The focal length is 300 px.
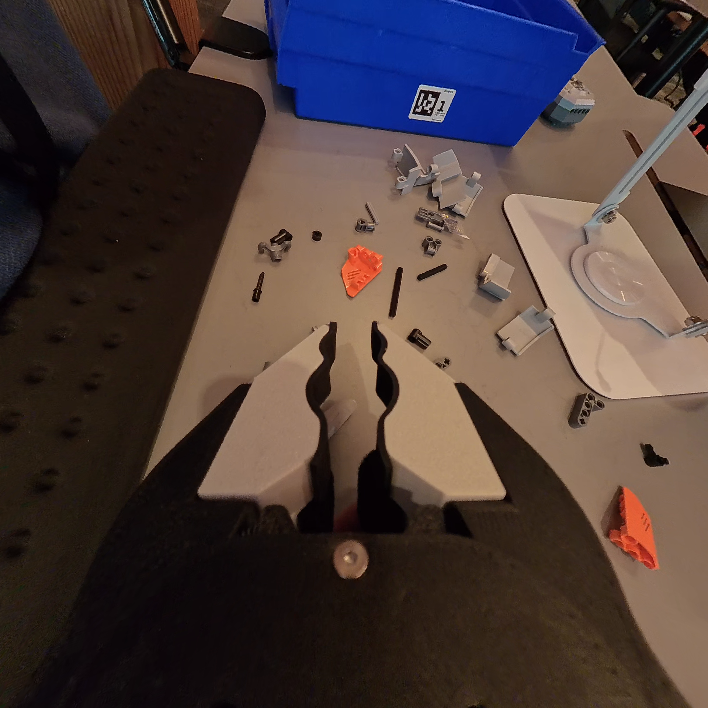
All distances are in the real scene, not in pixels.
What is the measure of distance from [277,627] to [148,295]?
0.176 meters

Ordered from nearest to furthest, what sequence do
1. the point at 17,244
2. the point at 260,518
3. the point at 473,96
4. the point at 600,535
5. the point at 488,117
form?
the point at 260,518 < the point at 17,244 < the point at 600,535 < the point at 473,96 < the point at 488,117

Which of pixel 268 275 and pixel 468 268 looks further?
pixel 468 268

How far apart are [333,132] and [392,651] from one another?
369 millimetres

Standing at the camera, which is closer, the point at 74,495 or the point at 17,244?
the point at 74,495

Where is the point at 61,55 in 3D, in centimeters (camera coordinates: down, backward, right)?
(-18.8, -18.8, -18.5)

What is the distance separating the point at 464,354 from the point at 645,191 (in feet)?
1.338

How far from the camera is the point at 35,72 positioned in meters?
0.172

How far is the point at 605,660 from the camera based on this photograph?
0.040m

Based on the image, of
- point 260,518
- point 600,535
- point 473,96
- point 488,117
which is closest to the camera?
point 260,518

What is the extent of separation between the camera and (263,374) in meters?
0.098

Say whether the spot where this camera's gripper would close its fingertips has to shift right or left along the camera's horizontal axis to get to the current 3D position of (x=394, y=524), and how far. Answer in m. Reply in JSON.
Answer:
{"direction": "right", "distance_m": 0.022}

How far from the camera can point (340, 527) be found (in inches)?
6.19

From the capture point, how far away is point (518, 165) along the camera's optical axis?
35.1 centimetres

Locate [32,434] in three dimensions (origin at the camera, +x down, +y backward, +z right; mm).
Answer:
(35, -128, -138)

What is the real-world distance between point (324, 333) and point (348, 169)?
230 millimetres

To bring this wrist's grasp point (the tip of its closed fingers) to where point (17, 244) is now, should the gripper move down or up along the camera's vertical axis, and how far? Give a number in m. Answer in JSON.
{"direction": "up", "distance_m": 0.042}

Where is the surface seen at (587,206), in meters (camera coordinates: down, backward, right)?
(-0.168, -0.338, 0.266)

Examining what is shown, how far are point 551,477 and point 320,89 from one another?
0.351m

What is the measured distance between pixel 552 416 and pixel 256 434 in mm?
220

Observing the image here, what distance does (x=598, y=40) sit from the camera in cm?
27.4

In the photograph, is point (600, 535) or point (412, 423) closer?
point (412, 423)

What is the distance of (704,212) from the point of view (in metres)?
0.404

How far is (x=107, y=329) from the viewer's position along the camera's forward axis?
0.500 feet

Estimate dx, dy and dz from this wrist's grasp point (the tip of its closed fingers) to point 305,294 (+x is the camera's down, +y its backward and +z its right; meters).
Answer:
(-0.028, -0.061, -0.036)

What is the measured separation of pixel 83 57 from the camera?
1.542ft

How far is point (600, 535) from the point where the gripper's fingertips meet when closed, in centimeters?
20.3
